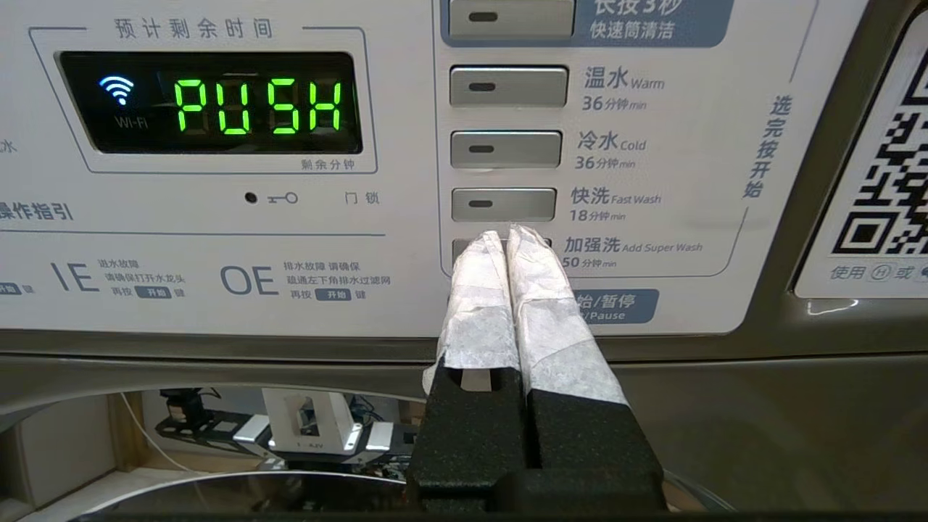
Taking the display as the fixed target, in which direction, right or left, must the lowest grey button travel within the frame?
=> left
With fingers that open to 4 centimetres, is the display narrow enough for the gripper to close around it?
=> Yes.
Quick one: in the image, is the display down or up from the lowest grey button?
=> up
